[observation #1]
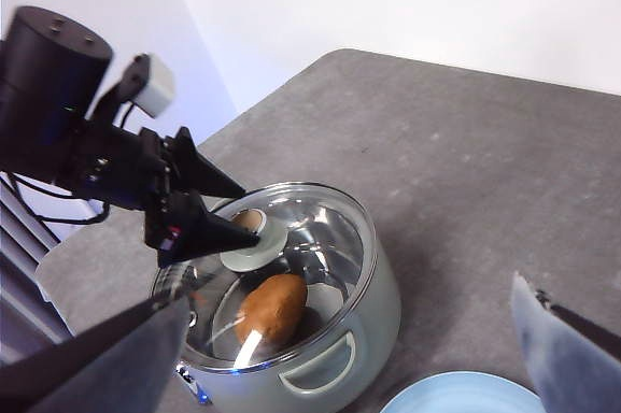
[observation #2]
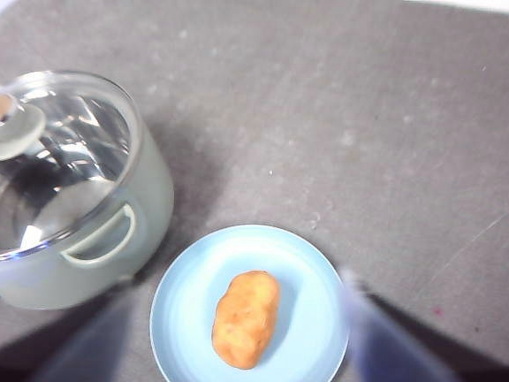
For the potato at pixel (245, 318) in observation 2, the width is 5.7 cm.
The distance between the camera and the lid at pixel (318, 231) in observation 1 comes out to 58.0 cm.
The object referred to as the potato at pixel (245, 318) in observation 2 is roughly 9.1 cm long.
